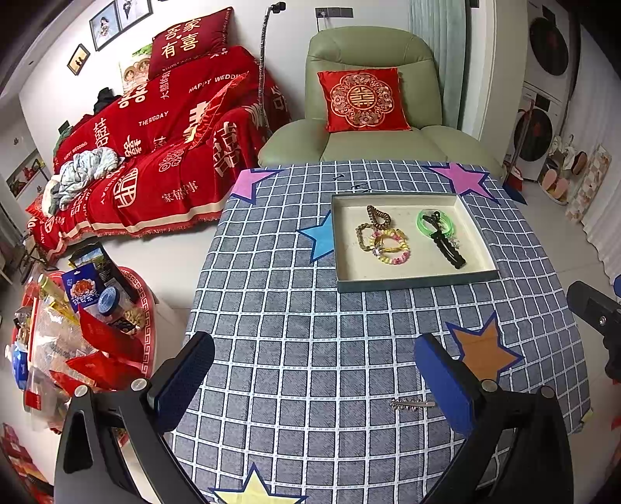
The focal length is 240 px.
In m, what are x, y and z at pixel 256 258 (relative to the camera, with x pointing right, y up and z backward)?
(-0.105, 0.013, -0.434)

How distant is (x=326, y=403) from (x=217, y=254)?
338 mm

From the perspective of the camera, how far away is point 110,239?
144.9 cm

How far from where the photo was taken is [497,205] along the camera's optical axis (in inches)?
18.62

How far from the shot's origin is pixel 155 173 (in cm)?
101.4

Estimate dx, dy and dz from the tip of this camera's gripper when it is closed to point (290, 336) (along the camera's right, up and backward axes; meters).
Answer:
(-0.033, -0.069, -0.207)

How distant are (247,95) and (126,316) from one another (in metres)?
1.160

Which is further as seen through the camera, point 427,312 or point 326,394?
point 427,312

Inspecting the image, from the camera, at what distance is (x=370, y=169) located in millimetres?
580

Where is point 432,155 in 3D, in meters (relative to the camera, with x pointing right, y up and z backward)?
(0.458, 0.425, -0.772)

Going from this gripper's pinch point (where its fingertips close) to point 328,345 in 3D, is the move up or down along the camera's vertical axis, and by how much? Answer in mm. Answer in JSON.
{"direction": "down", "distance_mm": 78}

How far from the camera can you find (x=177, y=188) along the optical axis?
105.5cm

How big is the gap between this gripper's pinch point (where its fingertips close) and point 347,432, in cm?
21.9

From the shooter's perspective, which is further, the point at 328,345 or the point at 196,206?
the point at 196,206

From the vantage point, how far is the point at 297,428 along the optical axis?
0.258m

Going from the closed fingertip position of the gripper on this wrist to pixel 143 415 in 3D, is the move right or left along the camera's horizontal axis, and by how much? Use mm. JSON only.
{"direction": "left", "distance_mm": 53}

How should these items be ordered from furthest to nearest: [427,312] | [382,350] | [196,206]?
[196,206], [427,312], [382,350]

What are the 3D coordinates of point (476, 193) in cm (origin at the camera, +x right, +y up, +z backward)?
(43.0, 19.0, -50.4)

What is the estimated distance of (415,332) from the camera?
0.320 m

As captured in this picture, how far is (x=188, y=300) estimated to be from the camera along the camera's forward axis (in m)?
1.059

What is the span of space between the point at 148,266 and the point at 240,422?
1.334 meters

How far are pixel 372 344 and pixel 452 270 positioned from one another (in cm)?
19.8

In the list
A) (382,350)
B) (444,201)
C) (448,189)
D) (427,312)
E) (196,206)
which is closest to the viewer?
(382,350)

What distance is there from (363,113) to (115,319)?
4.168 ft

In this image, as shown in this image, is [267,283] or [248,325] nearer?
[248,325]

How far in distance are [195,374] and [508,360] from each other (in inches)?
16.29

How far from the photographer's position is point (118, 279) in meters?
0.564
